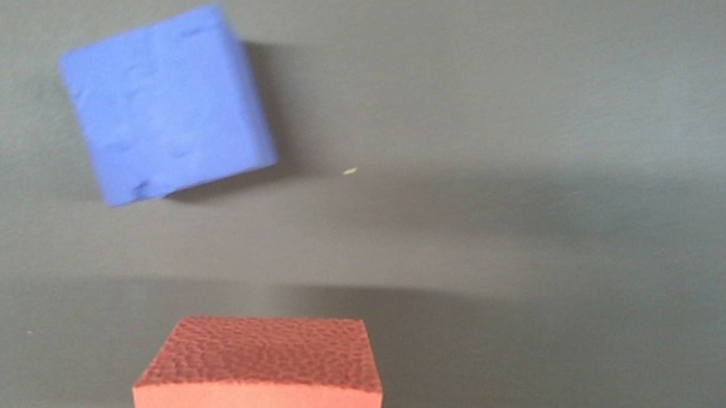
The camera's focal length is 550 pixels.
Q: how wide the purple-blue cube @ x=170, y=105 is, in meters?
A: About 0.065 m.
Q: Out of the purple-blue cube @ x=170, y=105 and the orange block @ x=259, y=386, which one is the farther away?
A: The purple-blue cube.
